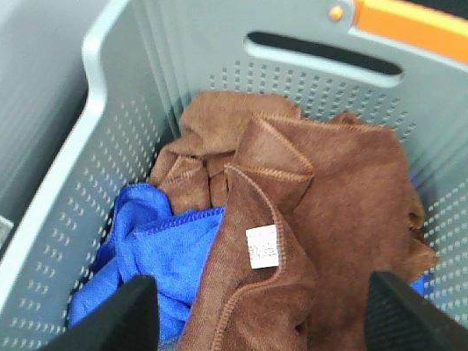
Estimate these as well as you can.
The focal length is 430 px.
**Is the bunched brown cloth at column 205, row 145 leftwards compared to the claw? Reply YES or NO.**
YES.

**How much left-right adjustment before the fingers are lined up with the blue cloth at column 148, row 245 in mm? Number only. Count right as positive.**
-76

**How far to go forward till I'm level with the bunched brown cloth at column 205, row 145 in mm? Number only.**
235

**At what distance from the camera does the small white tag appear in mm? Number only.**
276

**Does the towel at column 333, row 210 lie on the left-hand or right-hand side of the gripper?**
right

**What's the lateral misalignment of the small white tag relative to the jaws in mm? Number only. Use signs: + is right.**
3

